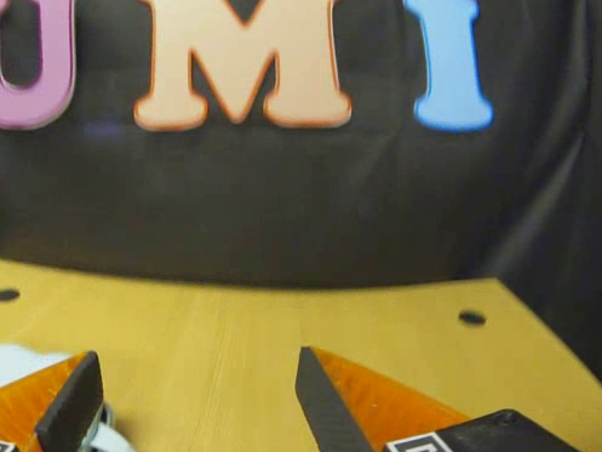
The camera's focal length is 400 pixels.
In this picture, how far from the camera is the spot at pixel (206, 52)? No need to be exact. 51 cm
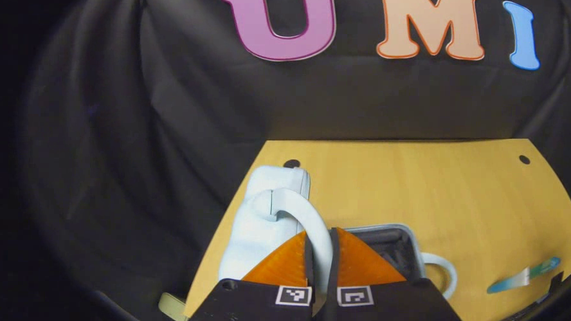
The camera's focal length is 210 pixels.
In this picture, how far from the camera is the spot at pixel (204, 41)? No need to be exact. 50 cm
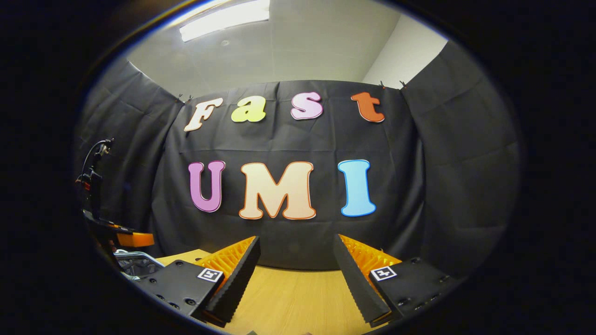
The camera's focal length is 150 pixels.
In this picture, how far from the camera is the spot at pixel (234, 97)? No need to be exact. 94 cm
